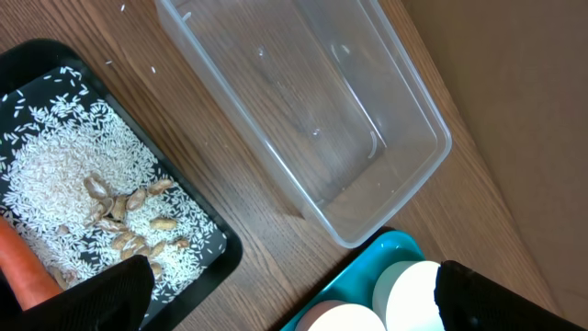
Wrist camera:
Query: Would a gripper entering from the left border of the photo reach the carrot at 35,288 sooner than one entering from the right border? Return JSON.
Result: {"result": "yes"}
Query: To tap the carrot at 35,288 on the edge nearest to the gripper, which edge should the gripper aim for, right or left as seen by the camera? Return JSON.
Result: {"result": "right"}
